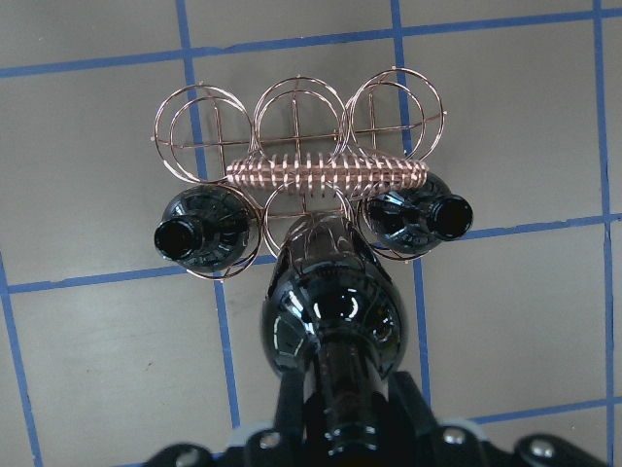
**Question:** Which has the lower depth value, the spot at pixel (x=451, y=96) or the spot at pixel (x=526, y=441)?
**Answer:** the spot at pixel (x=526, y=441)

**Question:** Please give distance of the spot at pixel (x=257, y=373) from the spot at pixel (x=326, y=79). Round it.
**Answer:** 14 inches

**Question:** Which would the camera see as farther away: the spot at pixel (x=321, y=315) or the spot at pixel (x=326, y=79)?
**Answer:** the spot at pixel (x=326, y=79)

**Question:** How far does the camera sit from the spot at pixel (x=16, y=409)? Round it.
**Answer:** 21 inches

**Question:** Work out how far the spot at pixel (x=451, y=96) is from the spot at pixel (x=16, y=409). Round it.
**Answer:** 25 inches

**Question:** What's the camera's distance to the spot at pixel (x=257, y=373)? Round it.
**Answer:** 21 inches

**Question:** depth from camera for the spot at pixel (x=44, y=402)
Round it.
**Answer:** 21 inches

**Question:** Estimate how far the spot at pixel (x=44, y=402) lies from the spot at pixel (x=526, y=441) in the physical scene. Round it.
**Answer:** 23 inches

